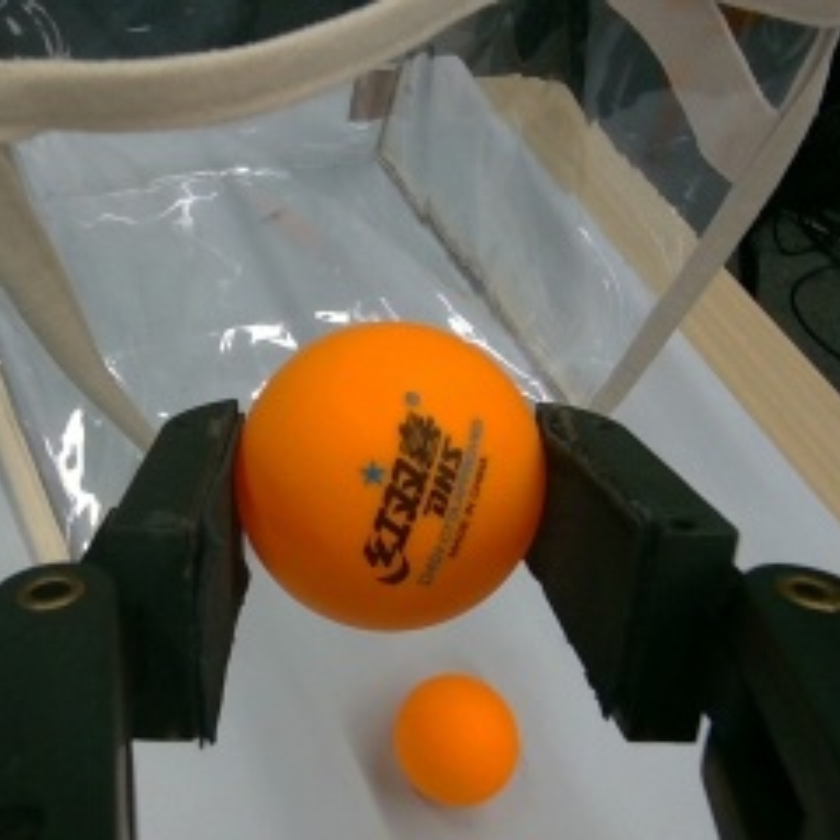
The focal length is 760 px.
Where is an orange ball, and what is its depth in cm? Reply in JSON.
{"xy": [456, 740], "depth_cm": 23.0}
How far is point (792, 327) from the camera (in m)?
1.401
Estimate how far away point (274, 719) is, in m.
0.255
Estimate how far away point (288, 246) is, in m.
0.380
